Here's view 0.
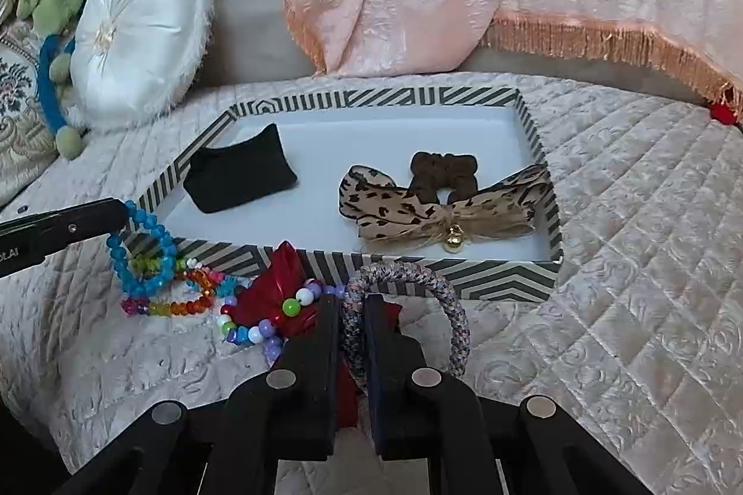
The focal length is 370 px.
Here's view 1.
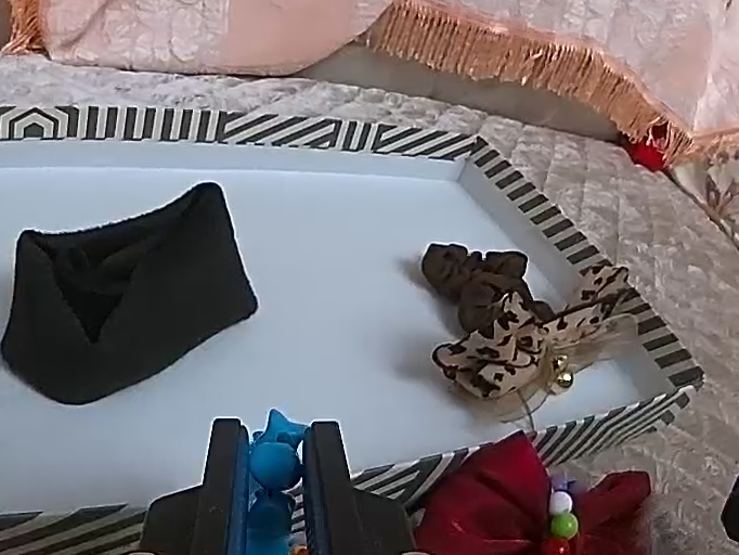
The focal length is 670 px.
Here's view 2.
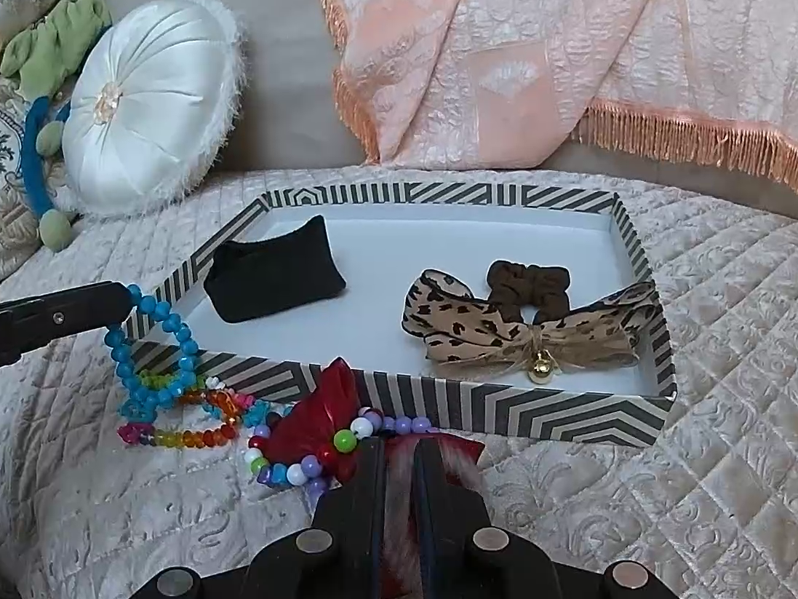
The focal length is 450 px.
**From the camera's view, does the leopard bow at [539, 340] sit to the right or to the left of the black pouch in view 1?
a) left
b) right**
b)

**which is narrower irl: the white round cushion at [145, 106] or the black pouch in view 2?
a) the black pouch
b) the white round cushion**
a)

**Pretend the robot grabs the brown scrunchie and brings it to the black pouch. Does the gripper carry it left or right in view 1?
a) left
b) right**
a)

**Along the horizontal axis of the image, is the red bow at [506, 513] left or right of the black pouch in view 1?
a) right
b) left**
a)

